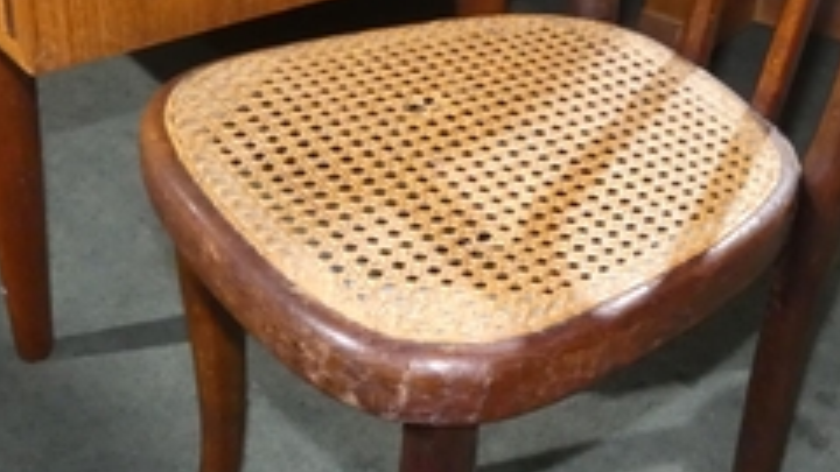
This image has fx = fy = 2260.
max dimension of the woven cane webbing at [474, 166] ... 0.38 metres
